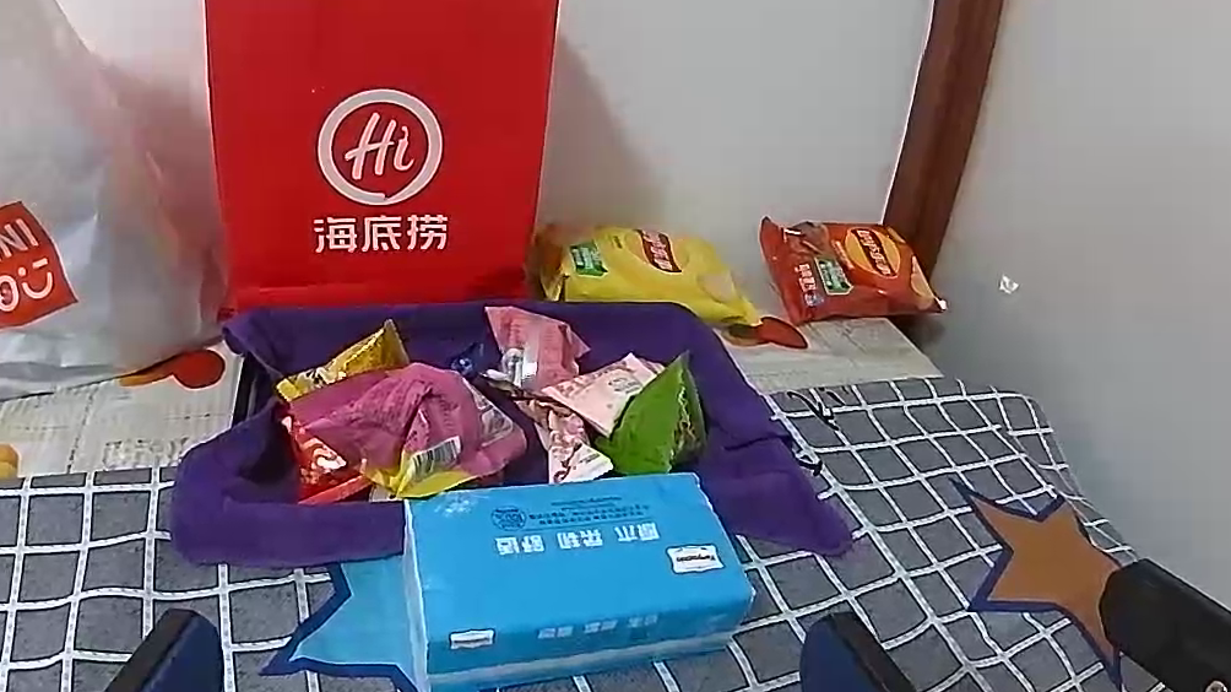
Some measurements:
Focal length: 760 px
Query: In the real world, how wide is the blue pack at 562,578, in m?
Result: It measures about 0.092 metres.
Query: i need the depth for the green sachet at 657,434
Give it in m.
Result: The camera is 0.433 metres from the green sachet at 657,434.
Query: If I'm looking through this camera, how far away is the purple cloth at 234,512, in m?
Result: Maybe 0.370 metres.
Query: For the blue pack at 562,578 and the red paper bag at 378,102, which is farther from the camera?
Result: Looks like the red paper bag.
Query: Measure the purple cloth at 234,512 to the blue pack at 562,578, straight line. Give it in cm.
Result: ~17.1 centimetres
